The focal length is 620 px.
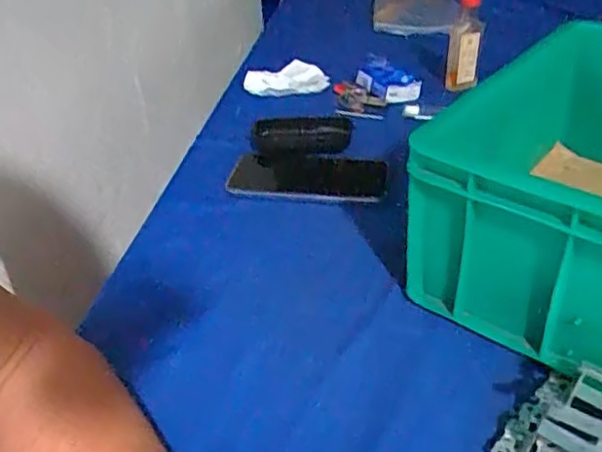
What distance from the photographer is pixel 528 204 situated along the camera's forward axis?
0.372m

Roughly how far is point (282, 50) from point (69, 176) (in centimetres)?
49.9

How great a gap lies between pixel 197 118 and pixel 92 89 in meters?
0.196

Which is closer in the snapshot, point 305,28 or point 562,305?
point 562,305

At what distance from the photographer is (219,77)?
3.903 ft

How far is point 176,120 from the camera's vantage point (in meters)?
1.169

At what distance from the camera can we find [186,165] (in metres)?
0.659

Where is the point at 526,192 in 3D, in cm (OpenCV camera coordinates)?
(13.4, -2.0, 36.9)

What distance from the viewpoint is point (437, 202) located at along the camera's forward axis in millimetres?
425

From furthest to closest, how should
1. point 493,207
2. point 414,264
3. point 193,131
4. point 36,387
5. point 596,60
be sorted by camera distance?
point 193,131 → point 596,60 → point 414,264 → point 493,207 → point 36,387

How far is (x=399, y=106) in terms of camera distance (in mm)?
742

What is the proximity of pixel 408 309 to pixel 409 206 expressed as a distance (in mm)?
92

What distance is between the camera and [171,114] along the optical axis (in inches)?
45.63

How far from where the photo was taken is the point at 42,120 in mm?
1084

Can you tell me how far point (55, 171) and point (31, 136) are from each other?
70 mm

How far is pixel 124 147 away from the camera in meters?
1.116

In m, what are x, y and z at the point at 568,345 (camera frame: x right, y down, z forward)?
(0.183, 0.082, 0.424)

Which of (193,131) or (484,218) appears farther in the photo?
(193,131)

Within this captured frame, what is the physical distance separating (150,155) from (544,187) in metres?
0.872

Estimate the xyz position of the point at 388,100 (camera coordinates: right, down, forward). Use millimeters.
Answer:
(106, -152, 752)

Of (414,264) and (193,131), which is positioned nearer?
(414,264)

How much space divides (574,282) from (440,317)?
0.111m

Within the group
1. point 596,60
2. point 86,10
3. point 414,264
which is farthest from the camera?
point 86,10
